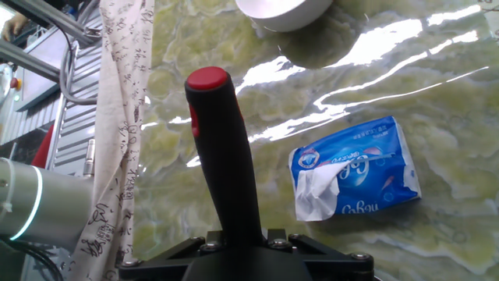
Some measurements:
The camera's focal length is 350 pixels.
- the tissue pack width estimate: 140 millimetres
